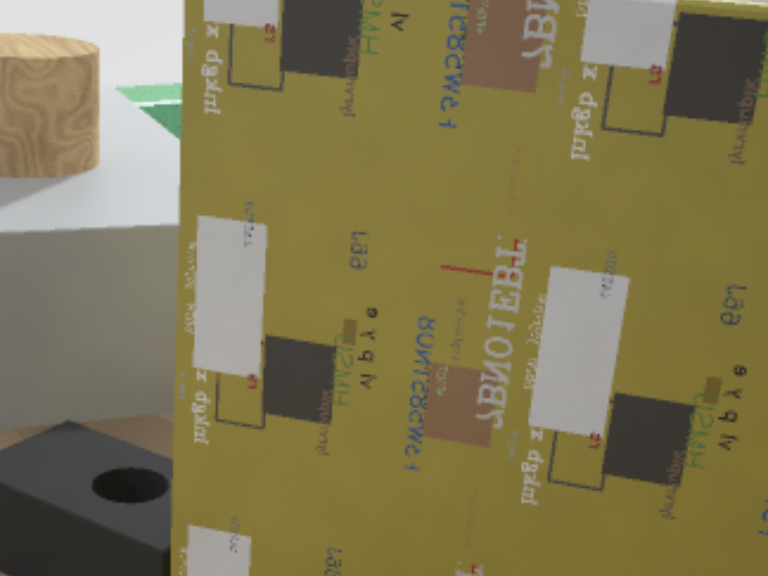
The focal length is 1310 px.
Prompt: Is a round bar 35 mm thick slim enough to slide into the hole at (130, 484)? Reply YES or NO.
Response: NO

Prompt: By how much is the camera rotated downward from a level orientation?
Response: about 18°

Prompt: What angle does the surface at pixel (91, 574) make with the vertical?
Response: about 0°

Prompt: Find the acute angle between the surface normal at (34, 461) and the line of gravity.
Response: about 0°

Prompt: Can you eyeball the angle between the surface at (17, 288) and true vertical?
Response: about 0°

